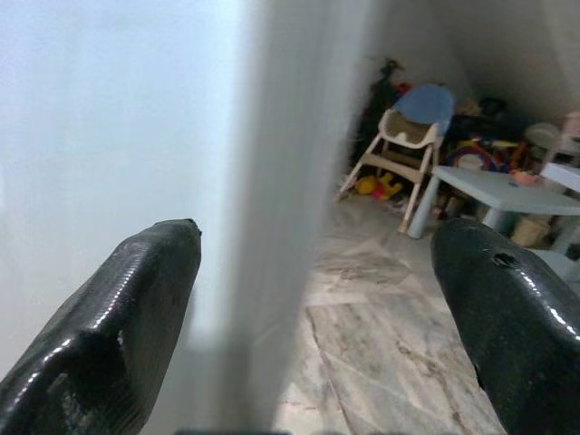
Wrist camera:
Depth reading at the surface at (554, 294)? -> 6.3 centimeters
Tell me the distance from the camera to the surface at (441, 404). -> 100.8 centimeters
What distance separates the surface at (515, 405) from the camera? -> 6.5 centimeters
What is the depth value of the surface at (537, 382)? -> 6.1 centimeters
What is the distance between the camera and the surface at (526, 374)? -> 6.3 centimeters
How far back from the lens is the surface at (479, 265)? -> 7.8 centimeters
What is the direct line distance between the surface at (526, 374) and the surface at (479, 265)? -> 2.2 centimeters
